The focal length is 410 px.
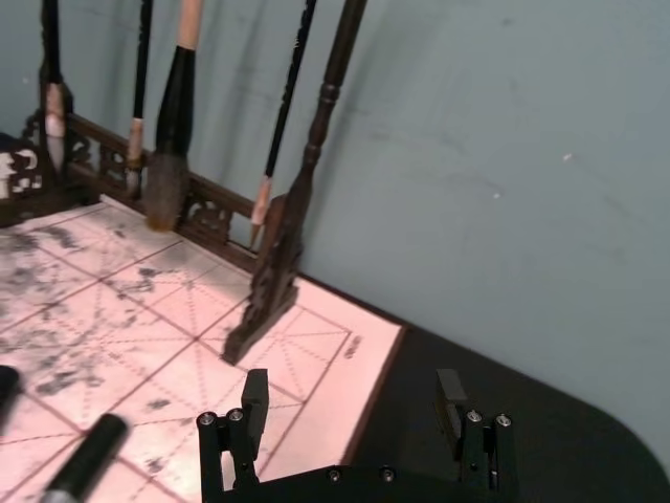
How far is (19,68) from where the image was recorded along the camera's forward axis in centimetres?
47.0

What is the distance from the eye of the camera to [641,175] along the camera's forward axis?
1.060ft

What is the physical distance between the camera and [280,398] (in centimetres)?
29.5

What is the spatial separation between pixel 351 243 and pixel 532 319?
189 millimetres

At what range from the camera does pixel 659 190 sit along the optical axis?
0.32 meters

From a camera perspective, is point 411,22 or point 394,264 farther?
point 394,264

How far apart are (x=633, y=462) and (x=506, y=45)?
35.3 centimetres

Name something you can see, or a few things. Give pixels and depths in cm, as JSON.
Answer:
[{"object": "markers", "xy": [88, 455], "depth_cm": 21.2}]

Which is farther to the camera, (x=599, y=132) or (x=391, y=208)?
(x=391, y=208)

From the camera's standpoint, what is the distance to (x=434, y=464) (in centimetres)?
28.1

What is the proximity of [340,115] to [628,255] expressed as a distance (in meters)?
0.28

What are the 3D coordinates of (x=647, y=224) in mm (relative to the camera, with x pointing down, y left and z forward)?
(-22, -258, 334)

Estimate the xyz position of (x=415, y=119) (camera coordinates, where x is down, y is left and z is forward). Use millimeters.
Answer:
(-116, -73, 363)

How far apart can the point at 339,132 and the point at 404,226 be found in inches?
4.29

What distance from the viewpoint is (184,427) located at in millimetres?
255

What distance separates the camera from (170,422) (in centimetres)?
25.4

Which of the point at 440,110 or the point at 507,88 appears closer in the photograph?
the point at 507,88

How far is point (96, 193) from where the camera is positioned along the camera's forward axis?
431 mm
